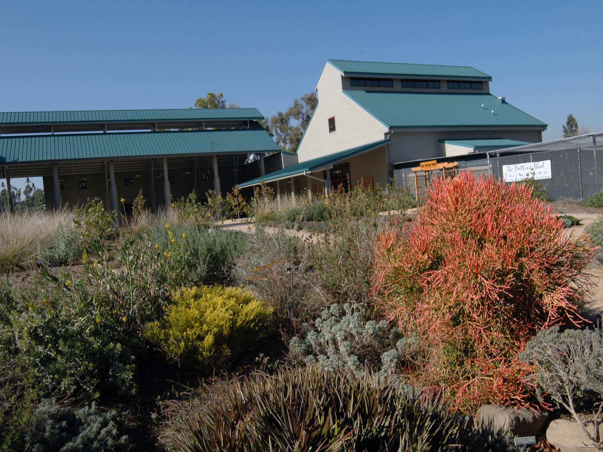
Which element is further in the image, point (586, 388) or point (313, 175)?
point (313, 175)

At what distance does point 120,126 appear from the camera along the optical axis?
93.7 feet

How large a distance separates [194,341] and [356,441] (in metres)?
2.15

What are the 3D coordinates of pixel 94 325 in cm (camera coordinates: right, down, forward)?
(-178, 85, 378)

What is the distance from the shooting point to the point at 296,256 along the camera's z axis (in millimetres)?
6380

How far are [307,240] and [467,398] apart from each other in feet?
12.0

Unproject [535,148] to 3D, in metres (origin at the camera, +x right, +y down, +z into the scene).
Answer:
(10.91, -3.63, 20.33)

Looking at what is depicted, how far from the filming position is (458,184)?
11.1 ft

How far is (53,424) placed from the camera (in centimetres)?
293

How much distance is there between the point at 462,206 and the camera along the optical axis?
325 cm

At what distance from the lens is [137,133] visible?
89.7 ft

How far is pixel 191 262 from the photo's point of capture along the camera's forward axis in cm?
655

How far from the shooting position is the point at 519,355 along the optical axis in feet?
10.3

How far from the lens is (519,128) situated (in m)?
28.1

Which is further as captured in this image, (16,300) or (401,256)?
(16,300)

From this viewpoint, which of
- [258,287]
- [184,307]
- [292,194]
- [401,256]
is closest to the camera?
[401,256]

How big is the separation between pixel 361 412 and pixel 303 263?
3229 millimetres

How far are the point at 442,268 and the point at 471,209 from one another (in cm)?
49

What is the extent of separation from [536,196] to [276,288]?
7.39 metres

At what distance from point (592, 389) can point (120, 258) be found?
13.6 feet

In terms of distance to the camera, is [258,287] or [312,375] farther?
[258,287]

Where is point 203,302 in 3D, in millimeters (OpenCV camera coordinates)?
(-940, 731, 4204)

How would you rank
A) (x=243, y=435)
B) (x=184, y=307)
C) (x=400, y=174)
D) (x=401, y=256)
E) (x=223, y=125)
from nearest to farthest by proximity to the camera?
(x=243, y=435)
(x=401, y=256)
(x=184, y=307)
(x=400, y=174)
(x=223, y=125)
